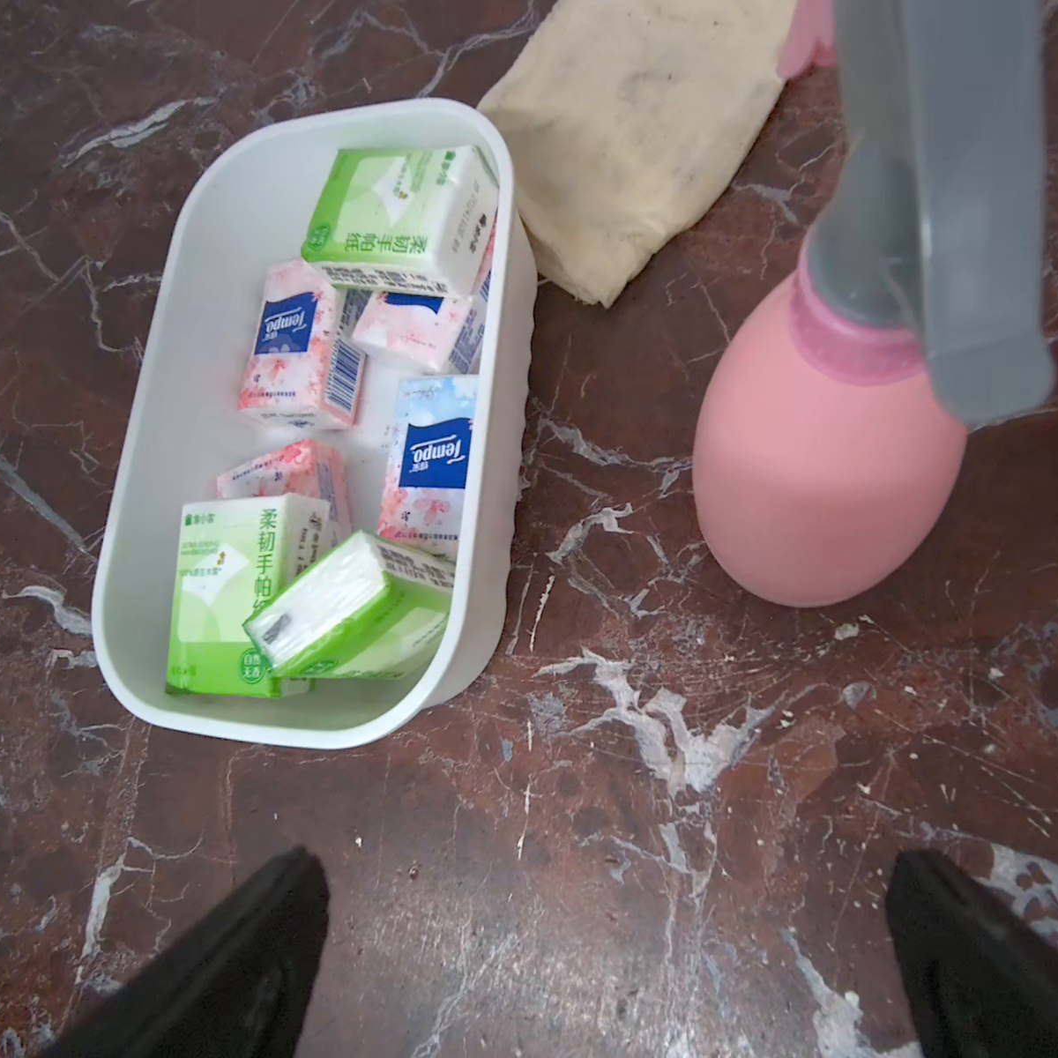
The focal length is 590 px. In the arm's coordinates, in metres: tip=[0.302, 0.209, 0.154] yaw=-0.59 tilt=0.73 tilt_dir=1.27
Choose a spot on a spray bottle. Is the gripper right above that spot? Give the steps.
Spray bottle: at (823, 458)
Where the gripper would land: (703, 759)
Offset right in the image ≈ 0.041 m
Offset up in the image ≈ 0.074 m
Image right, in the arm's axes = (cos(yaw), sin(yaw)) = (cos(-0.59), sin(-0.59)) = (0.831, -0.556)
Image up, in the arm's axes = (-sin(yaw), cos(yaw)) = (0.556, 0.831)
Move = offset right · image right + offset up · image up = 0.041 · (0.831, -0.556) + 0.074 · (0.556, 0.831) = (0.075, 0.039) m
Goal = tip + move = (0.302, 0.209) + (0.075, 0.039) = (0.377, 0.248) m
Distance to move = √(0.075² + 0.039²) = 0.085 m
Lined up (within 0.02 m)? 0.085 ≥ 0.02, so no
